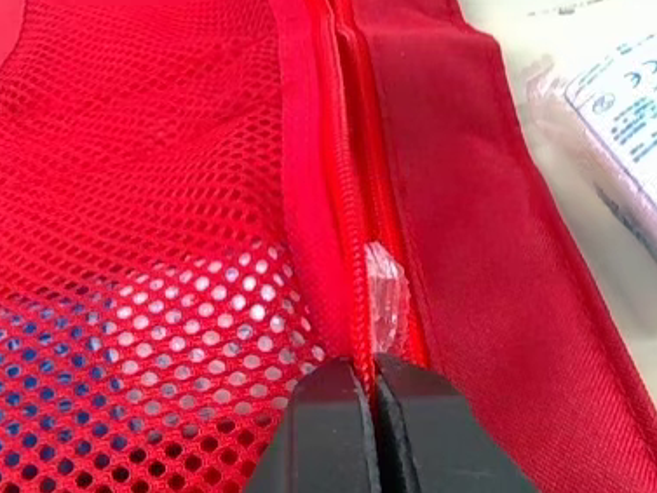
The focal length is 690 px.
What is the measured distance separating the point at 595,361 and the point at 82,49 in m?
0.168

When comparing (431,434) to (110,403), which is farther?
(110,403)

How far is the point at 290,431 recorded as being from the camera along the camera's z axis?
7.1 cm

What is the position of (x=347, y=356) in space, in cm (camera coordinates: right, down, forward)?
(0.3, 1.6, 9.9)

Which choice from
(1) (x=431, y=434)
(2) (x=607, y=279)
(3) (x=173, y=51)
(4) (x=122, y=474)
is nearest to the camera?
(1) (x=431, y=434)

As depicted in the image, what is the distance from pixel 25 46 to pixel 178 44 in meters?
0.060

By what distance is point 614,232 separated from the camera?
5.52 inches

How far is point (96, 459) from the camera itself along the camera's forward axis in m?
0.103

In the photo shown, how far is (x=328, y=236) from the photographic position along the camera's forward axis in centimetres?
11.8

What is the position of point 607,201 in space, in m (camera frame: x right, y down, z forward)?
(0.057, -0.009, 0.143)

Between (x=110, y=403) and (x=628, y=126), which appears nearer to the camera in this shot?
(x=110, y=403)

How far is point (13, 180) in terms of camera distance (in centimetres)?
16.5

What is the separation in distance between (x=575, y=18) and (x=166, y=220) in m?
0.126

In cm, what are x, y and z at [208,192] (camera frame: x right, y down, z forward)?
(-2.4, -1.0, 13.7)

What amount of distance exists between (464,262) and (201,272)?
51mm

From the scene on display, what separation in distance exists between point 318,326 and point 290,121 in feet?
0.183

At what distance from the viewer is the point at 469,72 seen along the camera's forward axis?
170 mm

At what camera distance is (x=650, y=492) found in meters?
0.102

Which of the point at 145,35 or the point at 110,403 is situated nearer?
the point at 110,403

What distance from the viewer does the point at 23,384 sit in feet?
0.373

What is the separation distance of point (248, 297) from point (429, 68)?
0.274 ft

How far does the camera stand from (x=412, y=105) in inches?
6.41

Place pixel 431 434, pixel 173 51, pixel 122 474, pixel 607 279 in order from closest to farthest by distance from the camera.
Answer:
pixel 431 434, pixel 122 474, pixel 607 279, pixel 173 51
